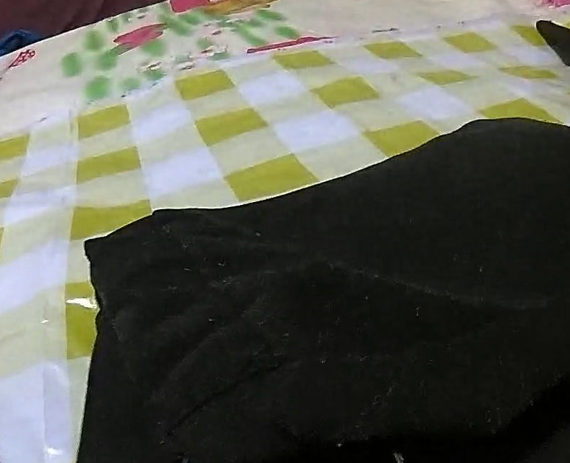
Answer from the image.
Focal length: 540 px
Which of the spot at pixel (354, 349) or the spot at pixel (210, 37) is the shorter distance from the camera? the spot at pixel (354, 349)
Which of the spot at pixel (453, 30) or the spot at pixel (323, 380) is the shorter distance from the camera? the spot at pixel (323, 380)
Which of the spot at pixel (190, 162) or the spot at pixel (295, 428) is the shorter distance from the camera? the spot at pixel (295, 428)
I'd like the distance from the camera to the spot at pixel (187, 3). 40.4 inches
